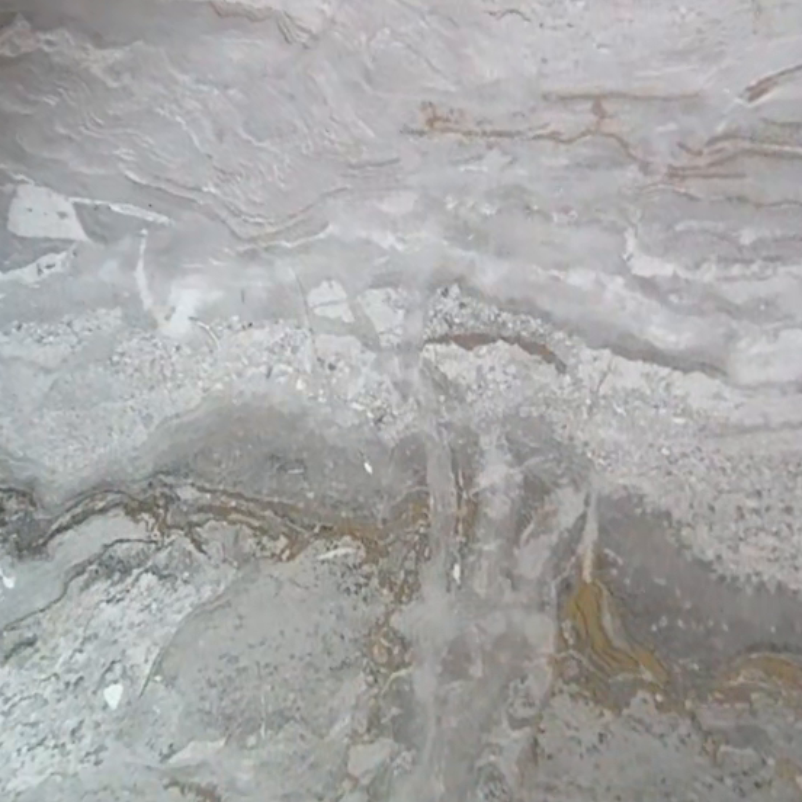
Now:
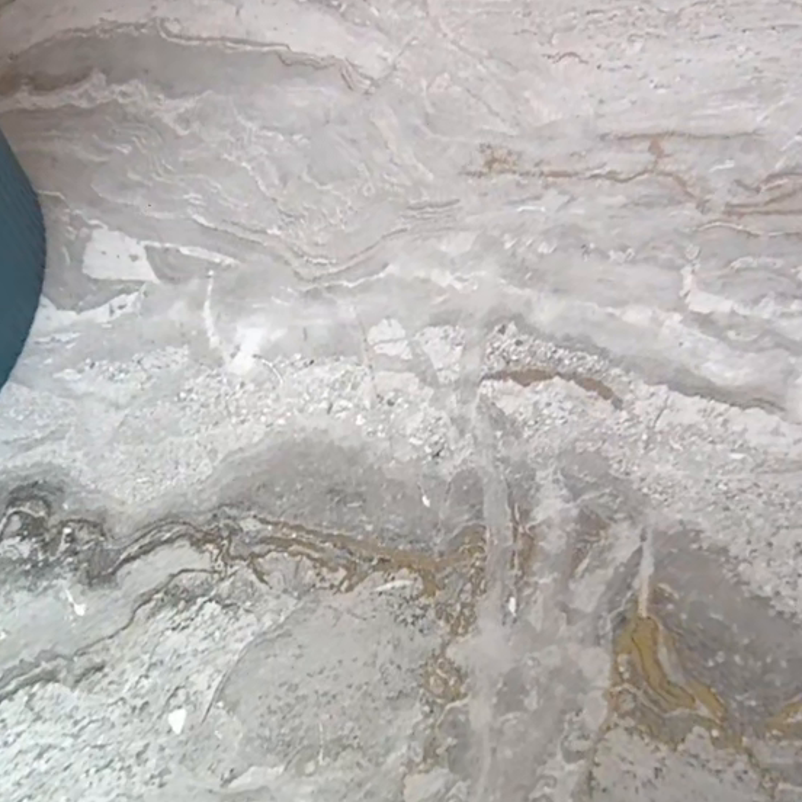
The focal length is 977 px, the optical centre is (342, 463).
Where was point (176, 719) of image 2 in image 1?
[112, 694]
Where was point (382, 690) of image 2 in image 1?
[325, 661]
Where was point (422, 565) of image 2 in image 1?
[364, 533]
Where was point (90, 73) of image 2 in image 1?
[13, 20]
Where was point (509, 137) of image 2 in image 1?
[451, 95]
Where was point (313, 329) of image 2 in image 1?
[250, 290]
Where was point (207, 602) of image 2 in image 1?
[143, 573]
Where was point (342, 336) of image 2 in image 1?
[281, 298]
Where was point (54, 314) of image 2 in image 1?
out of view
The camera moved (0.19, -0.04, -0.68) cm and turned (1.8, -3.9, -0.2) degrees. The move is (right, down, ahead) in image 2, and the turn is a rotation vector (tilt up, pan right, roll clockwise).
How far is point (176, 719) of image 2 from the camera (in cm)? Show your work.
Match in image 1: (112, 694)
Lens distortion: small, but non-square pixels can throw off triangulation
Depth ≈ 25.7 cm
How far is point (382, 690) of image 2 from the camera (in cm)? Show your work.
Match in image 1: (325, 661)
Lens distortion: small, but non-square pixels can throw off triangulation
Depth ≈ 24.7 cm
